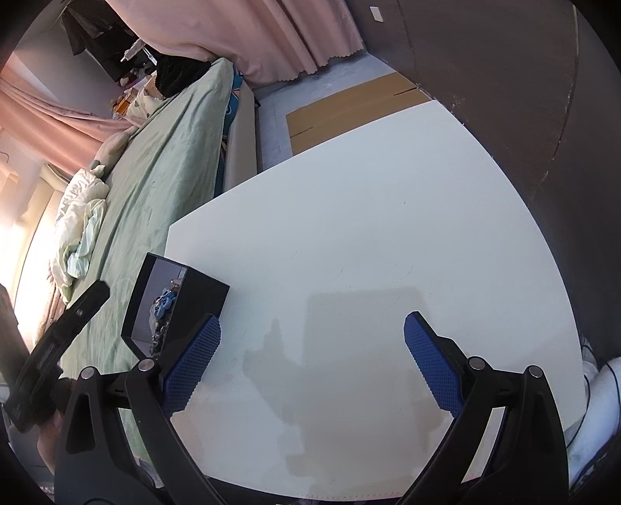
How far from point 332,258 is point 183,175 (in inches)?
17.36

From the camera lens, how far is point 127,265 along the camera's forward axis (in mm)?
400

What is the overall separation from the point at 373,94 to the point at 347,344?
119.6 cm

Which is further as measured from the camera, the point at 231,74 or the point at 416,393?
the point at 231,74

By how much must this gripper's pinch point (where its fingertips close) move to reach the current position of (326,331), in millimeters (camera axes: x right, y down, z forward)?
(11, 30, 57)

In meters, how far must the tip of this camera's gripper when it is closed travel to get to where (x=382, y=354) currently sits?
0.07

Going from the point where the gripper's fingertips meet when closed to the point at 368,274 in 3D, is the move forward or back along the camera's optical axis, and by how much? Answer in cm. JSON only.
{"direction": "forward", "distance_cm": 6.1}

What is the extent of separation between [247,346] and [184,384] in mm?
146

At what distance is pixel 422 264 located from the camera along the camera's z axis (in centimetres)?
17.3

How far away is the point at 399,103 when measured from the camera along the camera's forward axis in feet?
2.89

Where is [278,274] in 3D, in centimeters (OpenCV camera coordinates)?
(-3.1, 2.5, 22.8)

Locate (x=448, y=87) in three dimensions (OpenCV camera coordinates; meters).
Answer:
(0.513, -0.606, 0.630)

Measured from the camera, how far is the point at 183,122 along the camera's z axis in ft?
2.14

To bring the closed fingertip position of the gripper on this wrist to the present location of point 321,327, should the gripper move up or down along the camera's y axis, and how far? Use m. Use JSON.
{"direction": "down", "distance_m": 0.028}

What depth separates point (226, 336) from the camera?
225mm

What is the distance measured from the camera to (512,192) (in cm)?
15.1

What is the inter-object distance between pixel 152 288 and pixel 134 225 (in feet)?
1.07

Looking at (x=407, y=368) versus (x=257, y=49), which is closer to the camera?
(x=407, y=368)

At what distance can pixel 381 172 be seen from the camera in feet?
0.73

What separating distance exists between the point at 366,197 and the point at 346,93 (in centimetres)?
116.3

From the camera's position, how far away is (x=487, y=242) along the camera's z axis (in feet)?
0.50

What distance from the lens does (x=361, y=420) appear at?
0.467 ft

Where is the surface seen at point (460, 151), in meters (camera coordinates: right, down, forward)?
(0.149, -0.098, 0.190)

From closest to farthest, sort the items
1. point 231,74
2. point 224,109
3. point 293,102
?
point 224,109 < point 231,74 < point 293,102

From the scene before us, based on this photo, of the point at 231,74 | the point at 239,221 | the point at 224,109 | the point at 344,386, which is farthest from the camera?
the point at 231,74

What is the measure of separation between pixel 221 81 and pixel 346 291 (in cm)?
112.8

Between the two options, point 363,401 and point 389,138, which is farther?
point 389,138
